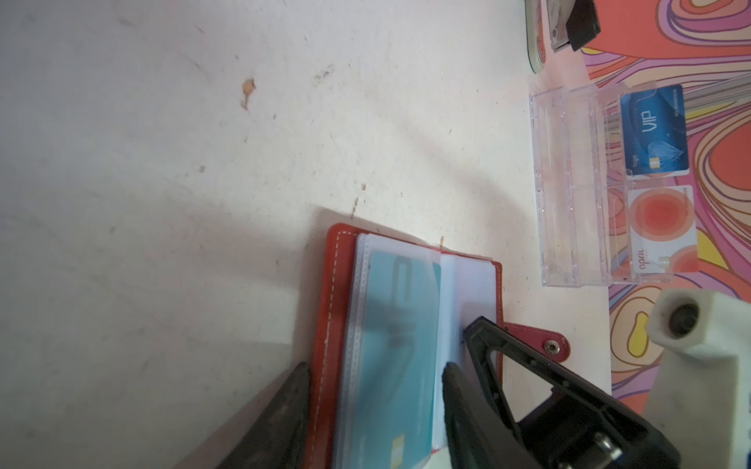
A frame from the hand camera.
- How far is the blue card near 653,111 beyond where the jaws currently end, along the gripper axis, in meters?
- 0.247 meters
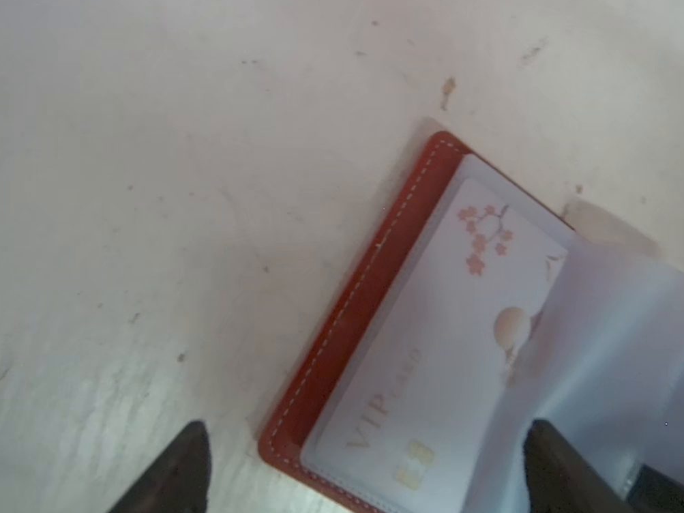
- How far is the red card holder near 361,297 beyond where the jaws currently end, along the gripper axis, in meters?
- 0.050 meters
